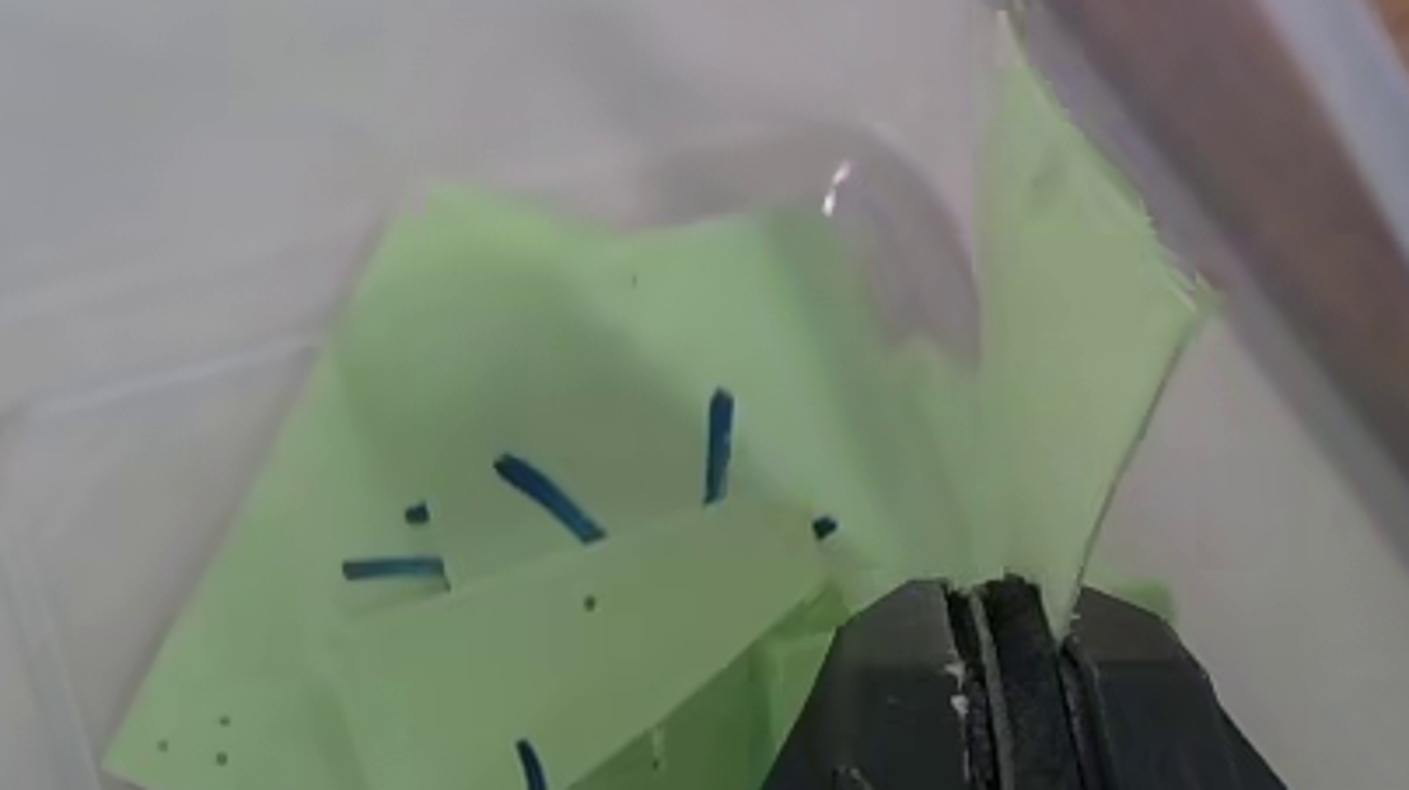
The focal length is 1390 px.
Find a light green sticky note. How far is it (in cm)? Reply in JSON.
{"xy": [561, 655], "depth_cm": 12.7}
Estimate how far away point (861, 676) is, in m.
0.078
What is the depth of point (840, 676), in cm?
7.9
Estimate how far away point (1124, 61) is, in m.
0.178
